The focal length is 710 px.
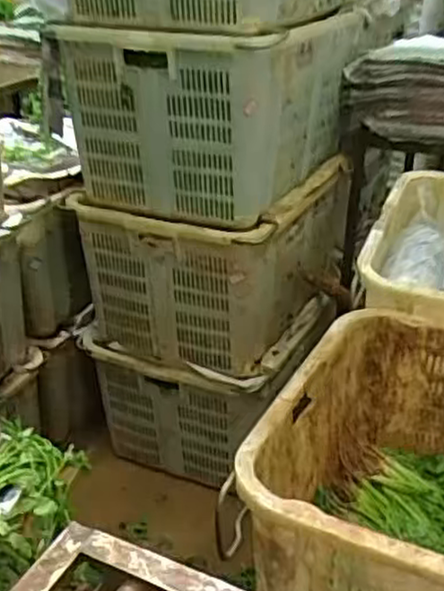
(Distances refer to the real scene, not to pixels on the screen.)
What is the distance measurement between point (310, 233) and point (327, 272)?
26.9 centimetres

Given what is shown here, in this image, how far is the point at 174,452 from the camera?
69.82 inches

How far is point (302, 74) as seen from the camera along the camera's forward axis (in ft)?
4.942

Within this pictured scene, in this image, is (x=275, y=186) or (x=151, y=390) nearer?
(x=275, y=186)

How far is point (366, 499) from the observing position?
109.0 centimetres

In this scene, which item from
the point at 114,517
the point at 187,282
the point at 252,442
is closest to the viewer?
the point at 252,442

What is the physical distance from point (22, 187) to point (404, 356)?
952 mm

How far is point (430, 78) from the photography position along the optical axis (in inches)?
65.51

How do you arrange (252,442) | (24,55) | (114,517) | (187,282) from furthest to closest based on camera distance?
1. (24,55)
2. (114,517)
3. (187,282)
4. (252,442)

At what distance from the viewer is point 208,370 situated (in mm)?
1579

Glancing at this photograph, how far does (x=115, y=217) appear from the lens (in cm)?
150.8

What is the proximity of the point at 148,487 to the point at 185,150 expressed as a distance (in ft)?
2.877

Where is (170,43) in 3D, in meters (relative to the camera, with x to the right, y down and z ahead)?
(-0.091, -0.449, 1.308)

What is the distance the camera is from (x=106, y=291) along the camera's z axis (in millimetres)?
1618

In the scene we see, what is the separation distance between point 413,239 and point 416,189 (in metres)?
0.123

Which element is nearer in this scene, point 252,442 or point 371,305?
point 252,442

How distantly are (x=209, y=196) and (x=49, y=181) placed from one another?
1.391ft

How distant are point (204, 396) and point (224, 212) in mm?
439

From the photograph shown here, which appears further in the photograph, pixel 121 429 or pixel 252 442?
pixel 121 429

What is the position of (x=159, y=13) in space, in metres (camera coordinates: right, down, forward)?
(-0.111, -0.499, 1.306)

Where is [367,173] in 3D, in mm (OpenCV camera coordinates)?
(470, -392, 2323)

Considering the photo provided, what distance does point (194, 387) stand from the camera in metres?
1.620

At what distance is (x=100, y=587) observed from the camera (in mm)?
540
